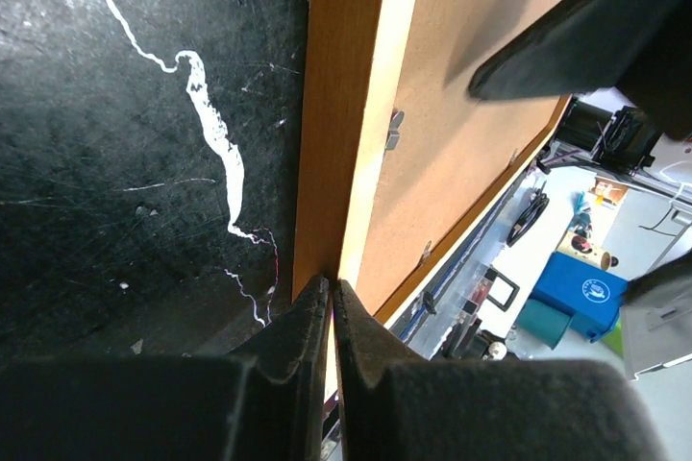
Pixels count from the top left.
From the fingertips, the distance to the board at (x=117, y=105) comes to 9.4 cm.
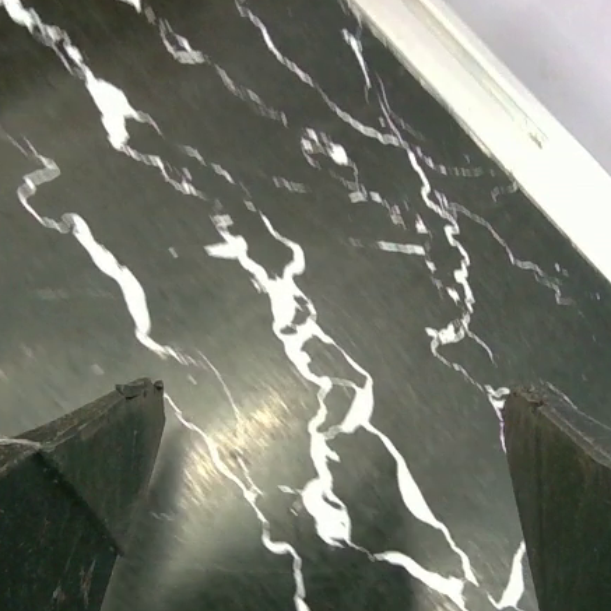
From the fingertips, the distance to the white border strip at (x=505, y=118) comes to 17.0 cm.
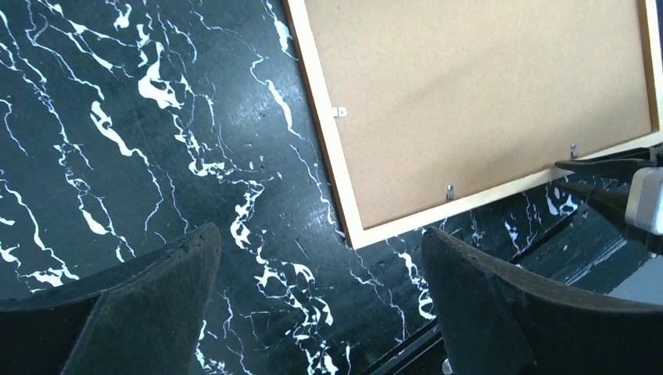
From the fingertips, the distance to the small metal clip at (x=339, y=111) comes to 20.0 cm.
